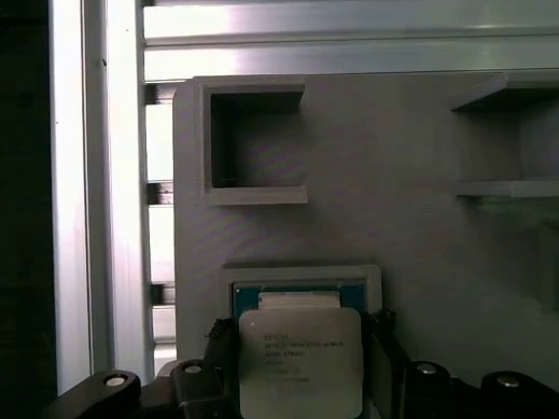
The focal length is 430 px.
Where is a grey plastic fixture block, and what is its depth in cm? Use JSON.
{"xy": [549, 120], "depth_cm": 14.8}
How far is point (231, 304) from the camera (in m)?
0.150
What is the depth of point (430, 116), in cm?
16.6
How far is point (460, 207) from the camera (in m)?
0.165
